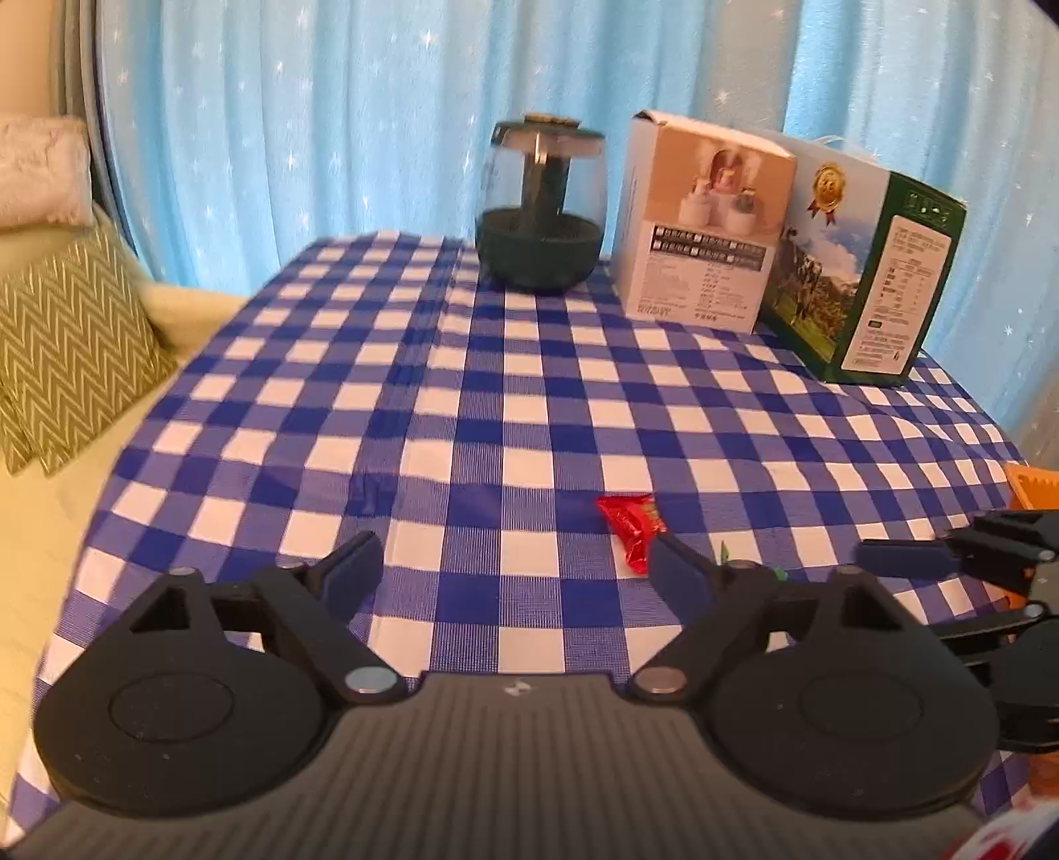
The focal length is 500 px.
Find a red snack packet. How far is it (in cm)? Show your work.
Position in the image: (634, 518)
Endpoints: (619, 537), (659, 516)
Size in pixels = √((659 − 619)² + (537 − 516)²) = 45 px
Real size ≈ 2.3 cm
Depth = focal length × real size ÷ size in pixels = 500 × 2.3 ÷ 45 = 25.6 cm
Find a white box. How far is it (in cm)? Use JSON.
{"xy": [703, 192], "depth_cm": 36.8}
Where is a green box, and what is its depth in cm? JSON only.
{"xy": [866, 252], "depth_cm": 31.0}
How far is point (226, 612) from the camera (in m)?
0.08
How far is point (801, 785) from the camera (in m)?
0.04
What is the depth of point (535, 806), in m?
0.04
